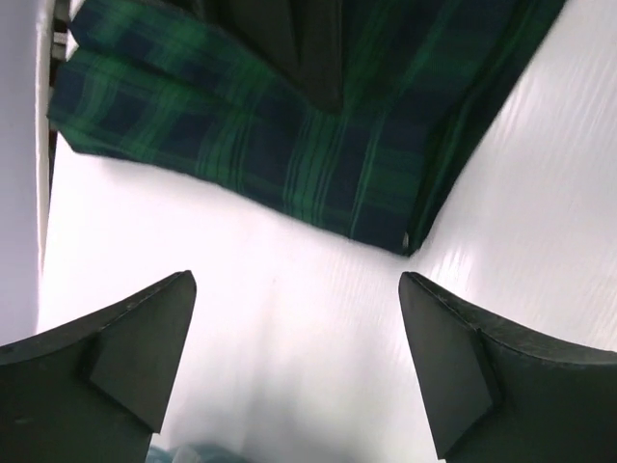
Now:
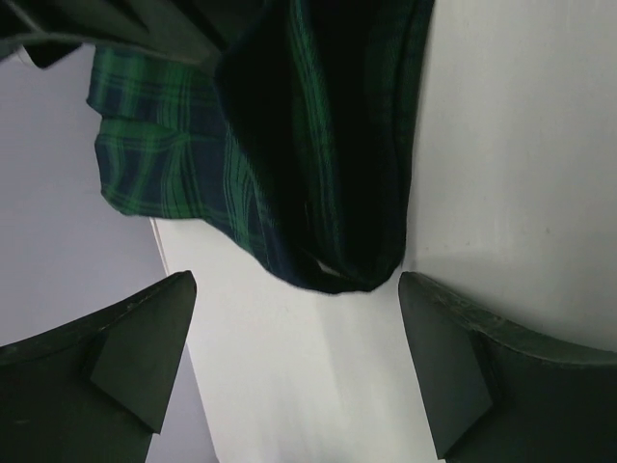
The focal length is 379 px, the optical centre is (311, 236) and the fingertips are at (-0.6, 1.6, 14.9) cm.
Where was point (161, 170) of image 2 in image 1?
[203, 132]
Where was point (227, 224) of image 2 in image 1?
[277, 195]
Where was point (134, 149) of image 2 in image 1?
[137, 96]
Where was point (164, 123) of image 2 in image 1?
[226, 96]
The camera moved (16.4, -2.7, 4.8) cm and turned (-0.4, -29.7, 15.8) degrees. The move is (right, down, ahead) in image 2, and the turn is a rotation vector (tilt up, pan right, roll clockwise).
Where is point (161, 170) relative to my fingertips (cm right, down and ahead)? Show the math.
Match in image 1: (203, 132)
Lens distortion: small
Without the rotation = (203, 132) rotated by (0.4, 29.7, -15.8) degrees = (377, 138)
Parallax in x = 377 − 161 = 216 px
Pixels from centre = 377 − 311 = 66 px
Depth = (focal length × move right − pixels from centre × move ahead) ÷ parallax = (379 × 16.4 − 66 × 4.8) ÷ 216 = (6215.6 − 316.8) ÷ 216 = 5898.8 ÷ 216 = 27.3 cm
Right of the camera = (x − centre x) × depth ÷ focal length = (161 − 311) × 27.3 ÷ 379 = -10.8 cm
Down from the camera = (y − centre y) × depth ÷ focal length = (170 − 236) × 27.3 ÷ 379 = -4.8 cm
From the fingertips = (right, down, depth) − fingertips = (-10.8, -4.8, 27.3) − (-0.6, 1.6, 14.9) = (-10.2, -6.4, 12.4) cm
Between the fingers? no
